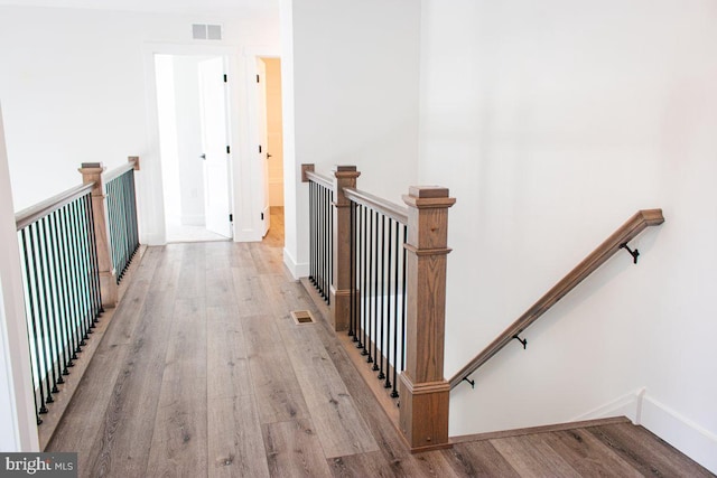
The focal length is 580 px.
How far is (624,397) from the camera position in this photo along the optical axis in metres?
2.82

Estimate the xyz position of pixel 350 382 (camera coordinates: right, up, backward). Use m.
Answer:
(-0.04, -0.73, -2.98)

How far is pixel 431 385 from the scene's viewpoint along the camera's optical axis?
7.70ft

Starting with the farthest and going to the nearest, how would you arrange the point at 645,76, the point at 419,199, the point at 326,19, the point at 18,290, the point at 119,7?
the point at 119,7 → the point at 326,19 → the point at 645,76 → the point at 419,199 → the point at 18,290

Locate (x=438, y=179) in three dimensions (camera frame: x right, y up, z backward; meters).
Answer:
(0.69, 0.51, -4.98)

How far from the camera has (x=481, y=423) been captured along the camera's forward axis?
4184 millimetres

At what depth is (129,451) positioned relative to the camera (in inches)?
91.1

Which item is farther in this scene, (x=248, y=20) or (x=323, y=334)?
(x=248, y=20)

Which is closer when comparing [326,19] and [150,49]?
[326,19]

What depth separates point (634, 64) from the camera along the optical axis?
2762 mm

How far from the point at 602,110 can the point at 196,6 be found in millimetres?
4315

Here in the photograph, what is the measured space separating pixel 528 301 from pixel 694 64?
1748 mm

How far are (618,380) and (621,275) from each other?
0.52 metres

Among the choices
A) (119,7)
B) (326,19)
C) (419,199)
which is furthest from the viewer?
(119,7)

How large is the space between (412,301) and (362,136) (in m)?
2.98

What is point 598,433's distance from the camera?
2.50m

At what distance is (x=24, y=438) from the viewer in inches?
69.7

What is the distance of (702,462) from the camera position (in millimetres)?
2330

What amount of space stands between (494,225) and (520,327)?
975mm

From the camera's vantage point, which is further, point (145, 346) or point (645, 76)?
point (145, 346)

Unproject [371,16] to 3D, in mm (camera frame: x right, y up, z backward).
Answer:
(109, 1888, -4926)

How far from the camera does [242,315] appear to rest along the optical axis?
404 centimetres

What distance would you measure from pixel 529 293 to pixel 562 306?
398 millimetres
